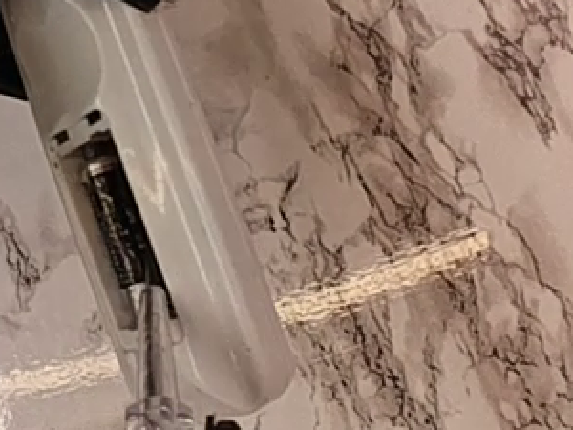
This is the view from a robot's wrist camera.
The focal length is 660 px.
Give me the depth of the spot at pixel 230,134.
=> 309 millimeters
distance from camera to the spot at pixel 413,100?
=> 321 millimeters
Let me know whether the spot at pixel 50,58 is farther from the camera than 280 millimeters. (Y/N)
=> N
